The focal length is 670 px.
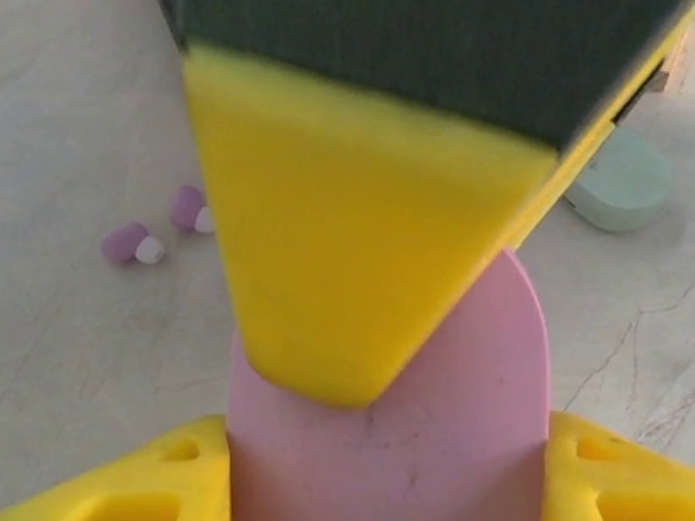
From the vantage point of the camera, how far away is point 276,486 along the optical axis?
8.1 cm

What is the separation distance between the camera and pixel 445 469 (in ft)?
0.255

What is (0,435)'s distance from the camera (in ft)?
0.902

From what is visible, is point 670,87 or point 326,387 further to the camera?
point 670,87

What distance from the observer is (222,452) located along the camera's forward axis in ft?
0.266

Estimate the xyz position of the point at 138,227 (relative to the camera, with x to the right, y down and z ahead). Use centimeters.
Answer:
(-9.3, -1.5, 30.5)

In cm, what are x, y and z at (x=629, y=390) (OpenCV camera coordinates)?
(11.0, 5.1, 25.9)

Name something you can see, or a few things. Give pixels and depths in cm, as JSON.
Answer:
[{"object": "pink case", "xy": [392, 431], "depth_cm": 7.8}, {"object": "mint case", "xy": [622, 183], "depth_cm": 27.9}, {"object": "table", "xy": [2, 106], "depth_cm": 37.1}]

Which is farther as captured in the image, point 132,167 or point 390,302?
point 132,167

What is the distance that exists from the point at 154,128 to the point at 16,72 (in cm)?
10.2

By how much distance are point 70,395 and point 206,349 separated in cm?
5.7

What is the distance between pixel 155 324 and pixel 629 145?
0.726 ft

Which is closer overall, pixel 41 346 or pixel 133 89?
pixel 41 346

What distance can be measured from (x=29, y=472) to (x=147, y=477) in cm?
22.3

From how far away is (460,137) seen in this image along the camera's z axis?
0.050 m

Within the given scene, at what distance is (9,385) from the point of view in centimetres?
28.5

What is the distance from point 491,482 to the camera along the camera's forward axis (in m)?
0.078

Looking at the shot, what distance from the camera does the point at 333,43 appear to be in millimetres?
50
